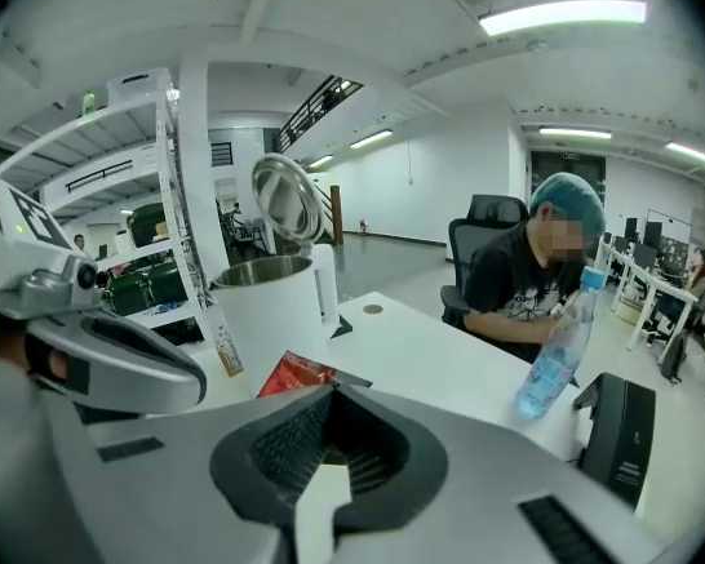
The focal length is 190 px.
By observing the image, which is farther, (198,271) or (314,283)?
(198,271)

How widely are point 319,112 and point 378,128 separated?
4.999 ft

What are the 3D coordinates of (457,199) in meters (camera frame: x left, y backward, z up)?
(-1.889, -3.169, 1.485)

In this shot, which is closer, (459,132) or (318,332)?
(318,332)

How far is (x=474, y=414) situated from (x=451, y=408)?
0.039m

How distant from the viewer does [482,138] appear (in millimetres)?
2478

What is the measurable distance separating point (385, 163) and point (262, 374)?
194.28 inches

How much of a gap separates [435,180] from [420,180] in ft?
1.158

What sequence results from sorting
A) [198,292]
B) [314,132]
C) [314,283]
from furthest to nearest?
[314,132] > [198,292] > [314,283]

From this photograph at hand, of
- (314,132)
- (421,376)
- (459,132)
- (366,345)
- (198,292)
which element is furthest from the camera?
(314,132)

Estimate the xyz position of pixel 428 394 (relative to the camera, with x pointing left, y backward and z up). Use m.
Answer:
(-0.130, -0.290, -0.187)

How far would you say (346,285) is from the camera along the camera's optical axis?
8.331 feet

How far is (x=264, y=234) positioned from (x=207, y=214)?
228.5 centimetres

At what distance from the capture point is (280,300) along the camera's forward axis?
0.650 ft

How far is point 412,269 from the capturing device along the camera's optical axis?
3131 millimetres

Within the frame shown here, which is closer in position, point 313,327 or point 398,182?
point 313,327

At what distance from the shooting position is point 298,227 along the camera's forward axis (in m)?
0.254

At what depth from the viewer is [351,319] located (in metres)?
0.520

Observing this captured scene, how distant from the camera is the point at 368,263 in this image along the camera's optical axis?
10.724 feet

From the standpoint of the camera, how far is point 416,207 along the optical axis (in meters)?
3.895

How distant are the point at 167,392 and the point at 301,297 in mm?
161

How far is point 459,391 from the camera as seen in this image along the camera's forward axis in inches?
11.28

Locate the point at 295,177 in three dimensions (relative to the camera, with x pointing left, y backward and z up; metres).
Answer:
(0.063, -0.202, 0.119)
